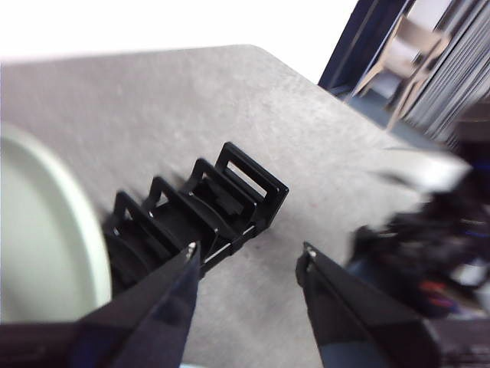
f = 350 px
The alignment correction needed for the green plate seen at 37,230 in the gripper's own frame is 16 centimetres left and 5 centimetres down.
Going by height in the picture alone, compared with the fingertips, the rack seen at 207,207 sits higher.
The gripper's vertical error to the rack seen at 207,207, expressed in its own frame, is 12 centimetres down.
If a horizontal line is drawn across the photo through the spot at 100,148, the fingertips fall below it.
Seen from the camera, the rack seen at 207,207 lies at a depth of 47 centimetres.
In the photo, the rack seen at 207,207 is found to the left of the gripper.
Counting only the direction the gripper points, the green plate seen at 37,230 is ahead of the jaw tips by 13 centimetres.
